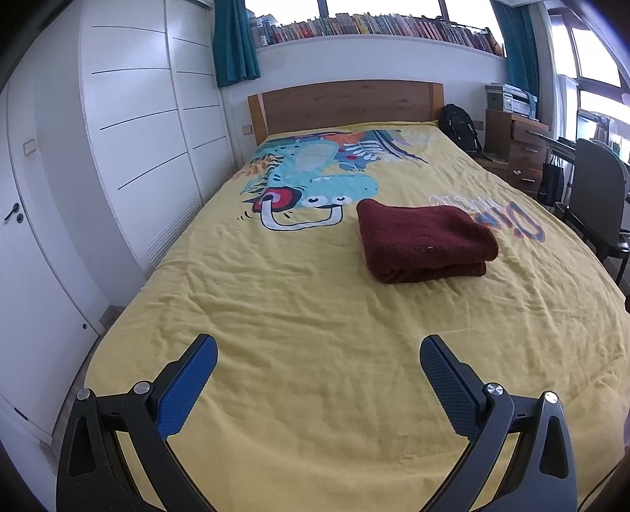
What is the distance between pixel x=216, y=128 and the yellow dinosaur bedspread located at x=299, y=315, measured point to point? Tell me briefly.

182.7 cm

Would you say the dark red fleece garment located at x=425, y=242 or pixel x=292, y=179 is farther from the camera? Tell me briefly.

Farther: pixel x=292, y=179

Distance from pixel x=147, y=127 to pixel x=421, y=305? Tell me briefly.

The distance is about 134.4 cm.

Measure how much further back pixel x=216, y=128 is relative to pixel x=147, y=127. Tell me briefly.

The gap is 74.4 cm.

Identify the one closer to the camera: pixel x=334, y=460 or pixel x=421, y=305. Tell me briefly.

pixel x=334, y=460

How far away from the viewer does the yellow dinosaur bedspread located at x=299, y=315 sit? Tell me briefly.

It's 39.5 cm away.

